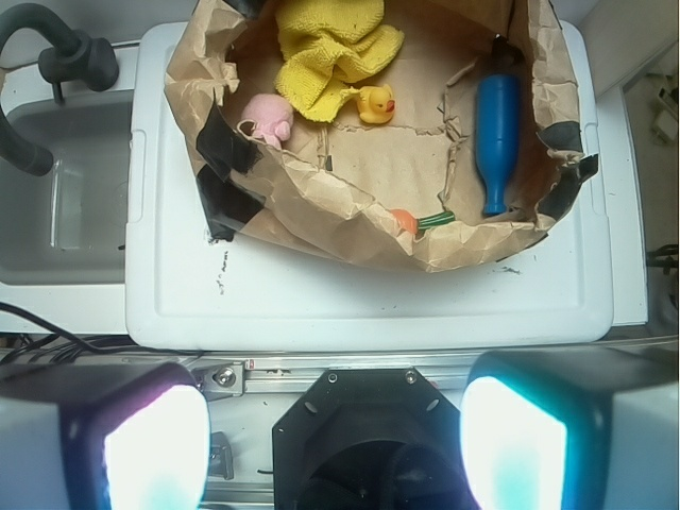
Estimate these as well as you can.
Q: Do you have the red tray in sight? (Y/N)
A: N
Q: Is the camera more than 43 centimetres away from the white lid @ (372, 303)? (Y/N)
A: N
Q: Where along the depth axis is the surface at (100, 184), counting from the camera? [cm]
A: 33.2 centimetres
